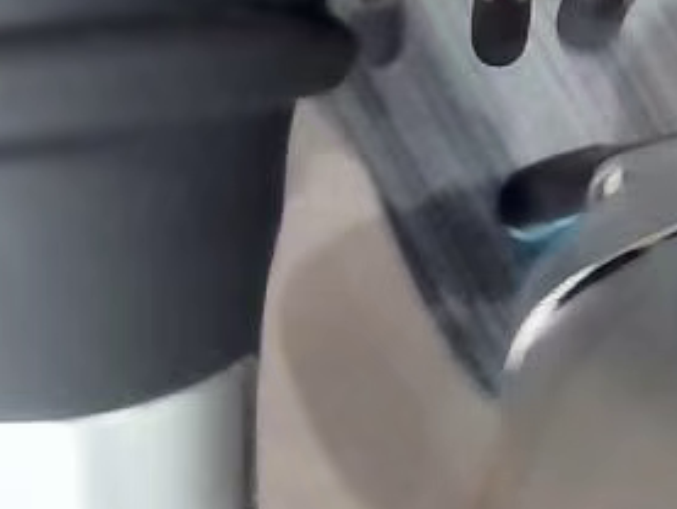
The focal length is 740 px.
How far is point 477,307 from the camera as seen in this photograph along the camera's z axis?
0.576 metres

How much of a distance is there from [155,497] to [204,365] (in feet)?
0.034

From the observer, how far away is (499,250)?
0.563m

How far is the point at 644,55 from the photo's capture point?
0.521 m

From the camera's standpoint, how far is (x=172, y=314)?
56 mm

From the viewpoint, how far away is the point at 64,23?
0.048m

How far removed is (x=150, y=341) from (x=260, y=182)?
1.4 cm

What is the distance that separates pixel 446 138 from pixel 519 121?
59 millimetres

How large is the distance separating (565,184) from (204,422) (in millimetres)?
479

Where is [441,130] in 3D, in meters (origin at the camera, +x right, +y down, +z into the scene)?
(0.081, -0.098, 0.575)

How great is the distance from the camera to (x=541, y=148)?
0.546 m

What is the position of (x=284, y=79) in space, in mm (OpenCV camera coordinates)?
(-4, -13, 57)

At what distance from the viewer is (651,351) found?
9.8cm

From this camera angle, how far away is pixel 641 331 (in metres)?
0.103

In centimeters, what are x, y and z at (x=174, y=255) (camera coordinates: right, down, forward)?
(-1.2, 0.0, 5.5)

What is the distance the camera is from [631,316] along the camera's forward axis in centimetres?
11.0
